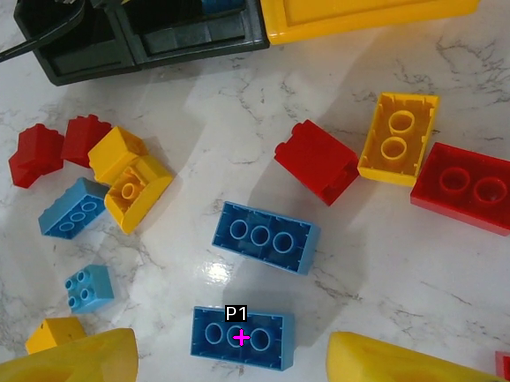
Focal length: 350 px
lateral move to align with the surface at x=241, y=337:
5mm to the right
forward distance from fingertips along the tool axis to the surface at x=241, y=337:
98mm
